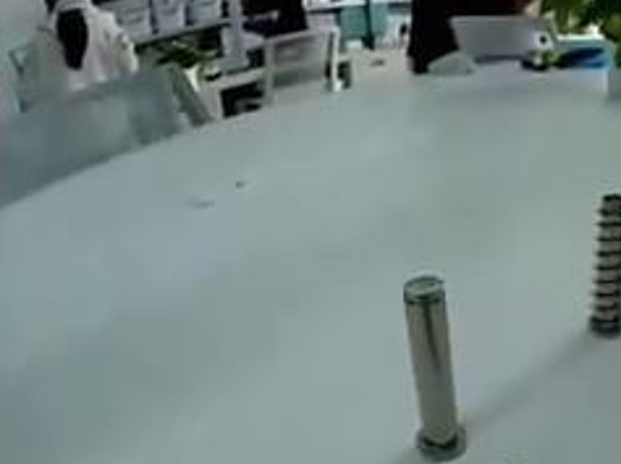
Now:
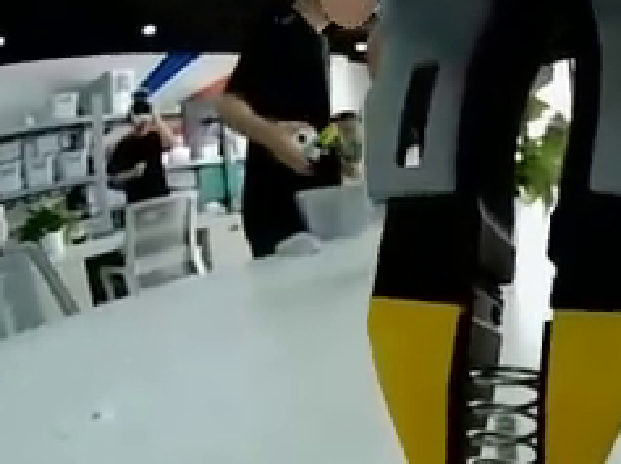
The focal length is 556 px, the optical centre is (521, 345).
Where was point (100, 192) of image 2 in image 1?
[235, 34]
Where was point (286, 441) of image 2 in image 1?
[449, 207]
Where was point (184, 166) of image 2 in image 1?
[324, 8]
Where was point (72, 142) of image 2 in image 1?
out of view
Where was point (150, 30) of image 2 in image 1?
out of view
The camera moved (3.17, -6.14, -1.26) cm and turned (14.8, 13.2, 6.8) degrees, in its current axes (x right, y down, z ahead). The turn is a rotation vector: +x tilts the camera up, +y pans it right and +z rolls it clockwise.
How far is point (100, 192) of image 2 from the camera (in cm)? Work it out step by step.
Same point in image 1: (235, 34)
Lens distortion: too large to triangulate
Depth ≈ 362.3 cm
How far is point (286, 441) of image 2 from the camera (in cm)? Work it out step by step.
Same point in image 1: (449, 207)
Lens distortion: too large to triangulate
Depth ≈ 39.8 cm
